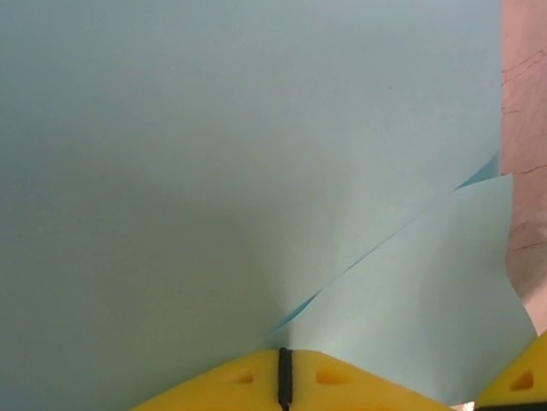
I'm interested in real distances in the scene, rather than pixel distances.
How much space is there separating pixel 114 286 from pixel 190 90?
2.7 centimetres

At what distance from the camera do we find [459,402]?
127mm

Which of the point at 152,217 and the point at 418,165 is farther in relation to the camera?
the point at 418,165

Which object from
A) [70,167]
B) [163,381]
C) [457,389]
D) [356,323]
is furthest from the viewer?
[457,389]

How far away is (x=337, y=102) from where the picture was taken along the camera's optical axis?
77 mm

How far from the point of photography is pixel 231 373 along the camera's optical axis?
81 millimetres

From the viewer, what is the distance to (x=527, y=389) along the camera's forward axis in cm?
12.6

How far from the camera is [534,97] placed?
0.362 ft

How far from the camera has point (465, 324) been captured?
123 millimetres

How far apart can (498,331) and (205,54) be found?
0.104 m

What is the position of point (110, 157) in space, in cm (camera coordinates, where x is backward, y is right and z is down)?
(-6.0, -1.9, -0.5)

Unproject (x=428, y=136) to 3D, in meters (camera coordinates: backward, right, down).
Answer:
(-0.093, 0.028, -0.013)

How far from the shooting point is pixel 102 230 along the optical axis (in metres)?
0.063

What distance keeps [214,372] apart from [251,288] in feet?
0.046

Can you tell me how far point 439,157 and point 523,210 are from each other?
0.046 m

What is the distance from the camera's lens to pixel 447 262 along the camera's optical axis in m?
0.113

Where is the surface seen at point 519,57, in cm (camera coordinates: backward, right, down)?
(-10.1, 4.9, -2.9)

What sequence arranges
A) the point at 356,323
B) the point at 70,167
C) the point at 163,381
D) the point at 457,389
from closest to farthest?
the point at 70,167 → the point at 163,381 → the point at 356,323 → the point at 457,389

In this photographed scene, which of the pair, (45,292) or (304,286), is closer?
(45,292)

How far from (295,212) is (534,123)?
0.224ft

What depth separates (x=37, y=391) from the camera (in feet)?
0.221

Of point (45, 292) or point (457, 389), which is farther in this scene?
point (457, 389)

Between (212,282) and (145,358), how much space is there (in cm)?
1.4
